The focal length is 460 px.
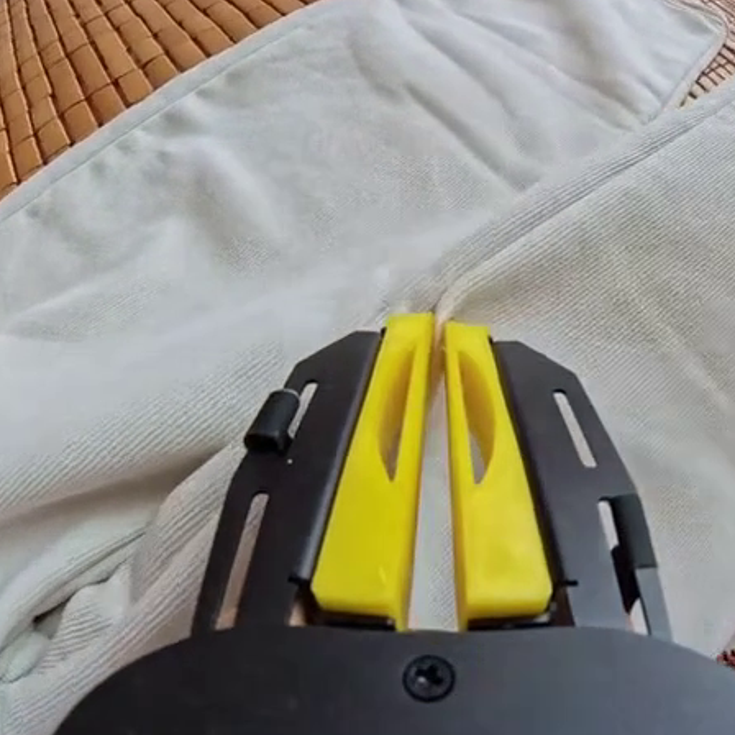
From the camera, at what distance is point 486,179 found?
0.795ft

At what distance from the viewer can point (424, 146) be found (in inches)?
9.98

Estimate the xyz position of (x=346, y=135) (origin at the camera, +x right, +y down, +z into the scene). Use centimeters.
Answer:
(-1.6, -14.0, 25.9)

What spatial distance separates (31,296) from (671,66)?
0.513 metres

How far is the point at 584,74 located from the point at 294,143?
0.221 meters

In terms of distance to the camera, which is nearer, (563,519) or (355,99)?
(563,519)

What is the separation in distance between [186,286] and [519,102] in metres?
0.238

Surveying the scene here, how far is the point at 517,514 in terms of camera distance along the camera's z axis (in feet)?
0.241

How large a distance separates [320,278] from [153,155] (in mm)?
154

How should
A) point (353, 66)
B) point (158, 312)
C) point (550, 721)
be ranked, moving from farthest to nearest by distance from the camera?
point (353, 66), point (158, 312), point (550, 721)

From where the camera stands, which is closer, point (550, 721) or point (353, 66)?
point (550, 721)

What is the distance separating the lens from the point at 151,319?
0.221 meters

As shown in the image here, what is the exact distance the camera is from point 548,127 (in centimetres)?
25.6

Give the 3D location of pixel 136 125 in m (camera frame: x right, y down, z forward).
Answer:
(-0.165, -0.159, 0.273)

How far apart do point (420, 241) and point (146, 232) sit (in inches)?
6.10

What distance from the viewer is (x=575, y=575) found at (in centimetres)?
6.3

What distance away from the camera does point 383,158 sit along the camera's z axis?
0.252 m

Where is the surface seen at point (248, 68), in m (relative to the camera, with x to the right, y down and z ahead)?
(-0.093, -0.208, 0.282)

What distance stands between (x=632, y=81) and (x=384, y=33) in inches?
7.78

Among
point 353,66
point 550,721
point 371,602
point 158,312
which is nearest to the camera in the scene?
point 550,721

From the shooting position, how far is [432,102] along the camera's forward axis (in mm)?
265

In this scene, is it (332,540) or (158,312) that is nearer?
(332,540)

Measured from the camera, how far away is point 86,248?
239 millimetres
